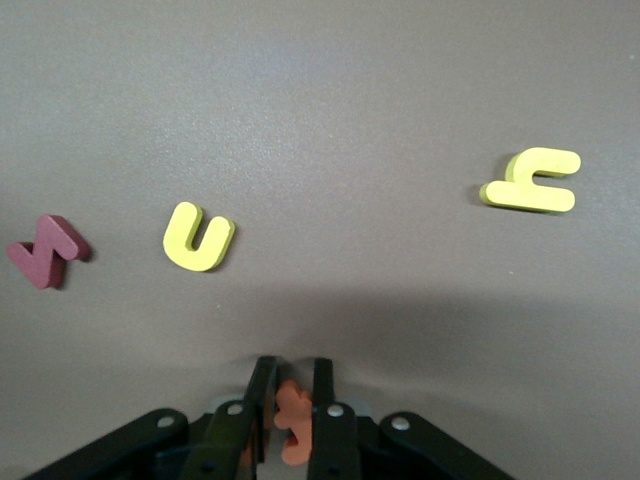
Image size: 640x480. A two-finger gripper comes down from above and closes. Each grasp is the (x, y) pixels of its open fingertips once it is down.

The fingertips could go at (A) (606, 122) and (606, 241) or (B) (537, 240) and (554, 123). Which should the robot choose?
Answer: B

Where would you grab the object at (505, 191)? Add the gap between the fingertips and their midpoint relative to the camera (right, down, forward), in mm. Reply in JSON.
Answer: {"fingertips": [[521, 235], [528, 124]], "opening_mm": 44, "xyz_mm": [81, -25, 153]}

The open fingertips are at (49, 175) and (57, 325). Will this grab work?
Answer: Yes

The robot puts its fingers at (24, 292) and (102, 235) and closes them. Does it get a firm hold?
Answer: Yes

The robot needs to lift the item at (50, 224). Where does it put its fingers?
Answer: [[14, 289], [93, 211]]

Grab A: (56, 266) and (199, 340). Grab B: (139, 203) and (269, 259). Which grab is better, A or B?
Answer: B

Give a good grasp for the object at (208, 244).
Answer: [[149, 216], [252, 263]]

